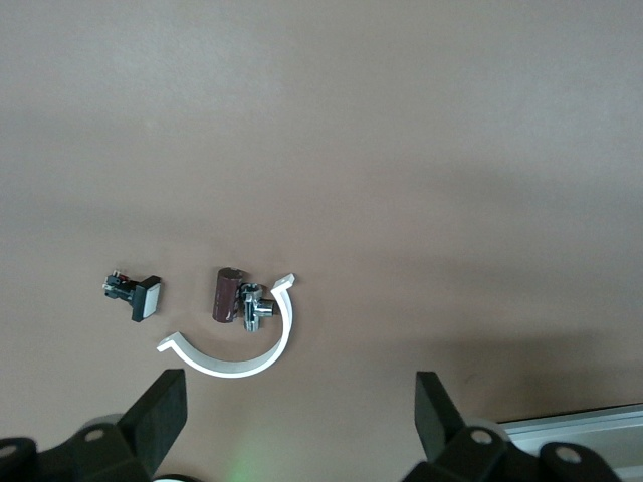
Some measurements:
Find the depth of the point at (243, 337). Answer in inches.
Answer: 19.8 in
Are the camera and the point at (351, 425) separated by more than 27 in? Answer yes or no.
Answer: no
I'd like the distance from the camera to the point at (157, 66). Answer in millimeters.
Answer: 403 mm
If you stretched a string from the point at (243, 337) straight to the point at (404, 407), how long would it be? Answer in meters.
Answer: 0.236 m
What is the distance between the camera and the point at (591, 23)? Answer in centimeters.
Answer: 37.3 cm
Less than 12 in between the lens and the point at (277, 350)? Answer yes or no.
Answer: no
